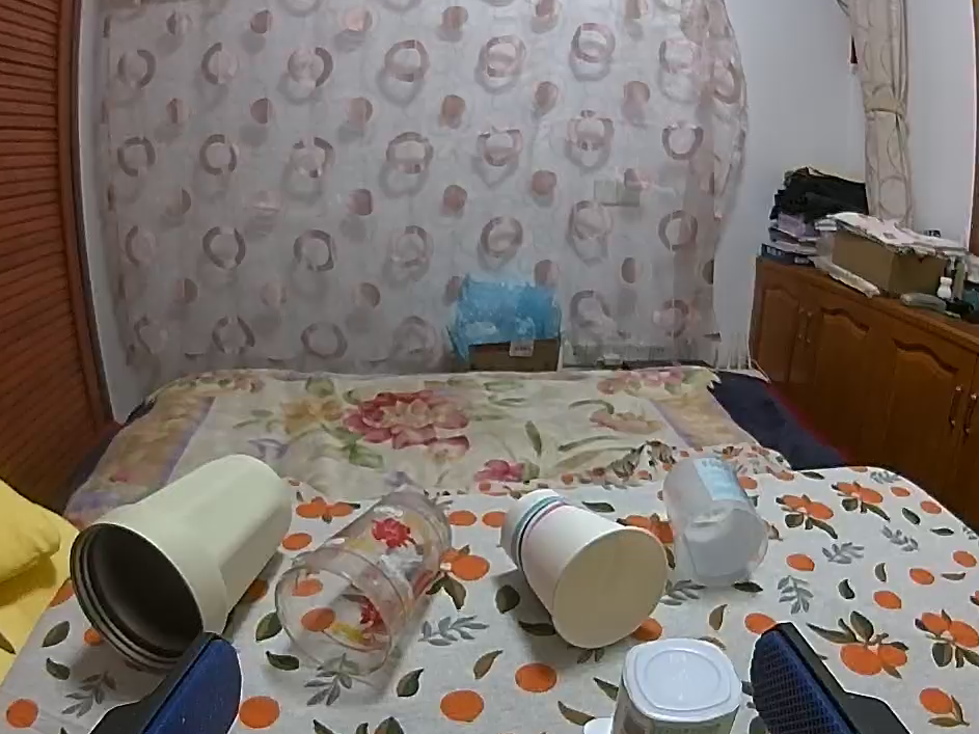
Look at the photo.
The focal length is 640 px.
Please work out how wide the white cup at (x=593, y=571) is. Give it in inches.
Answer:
about 2 inches
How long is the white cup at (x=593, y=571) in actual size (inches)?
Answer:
about 4 inches
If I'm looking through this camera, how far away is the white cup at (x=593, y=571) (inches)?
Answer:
about 12 inches
